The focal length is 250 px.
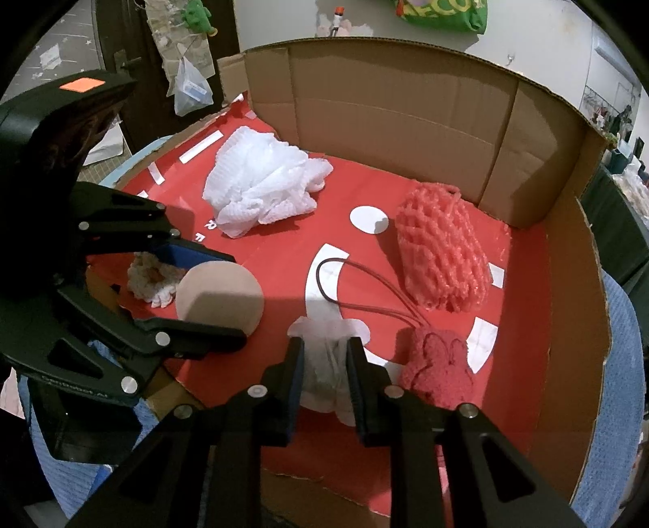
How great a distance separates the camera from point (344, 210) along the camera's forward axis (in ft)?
0.657

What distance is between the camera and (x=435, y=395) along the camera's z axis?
93mm

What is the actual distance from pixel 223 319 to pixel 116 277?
0.132 meters

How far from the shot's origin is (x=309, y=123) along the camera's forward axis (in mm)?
233

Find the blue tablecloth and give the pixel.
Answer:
[620, 325]

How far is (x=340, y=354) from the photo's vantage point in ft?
0.397

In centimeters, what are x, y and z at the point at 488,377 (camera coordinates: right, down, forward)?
(10.0, 5.9, 12.1)

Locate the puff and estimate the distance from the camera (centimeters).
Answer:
(221, 296), 13.8 centimeters

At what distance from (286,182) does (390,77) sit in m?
0.136

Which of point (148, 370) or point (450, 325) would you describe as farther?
point (450, 325)

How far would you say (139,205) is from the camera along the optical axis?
0.416 feet

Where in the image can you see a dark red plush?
(438,373)

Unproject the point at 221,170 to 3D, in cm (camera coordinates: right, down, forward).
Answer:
(-7.4, -8.0, 15.5)

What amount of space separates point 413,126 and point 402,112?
0.016 metres

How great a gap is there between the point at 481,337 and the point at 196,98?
1.342 m

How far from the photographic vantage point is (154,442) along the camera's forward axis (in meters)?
0.048

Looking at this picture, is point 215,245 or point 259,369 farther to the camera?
point 215,245

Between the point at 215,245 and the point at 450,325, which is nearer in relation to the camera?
the point at 450,325

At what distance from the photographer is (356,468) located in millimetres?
98

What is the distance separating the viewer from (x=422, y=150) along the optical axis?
192 mm
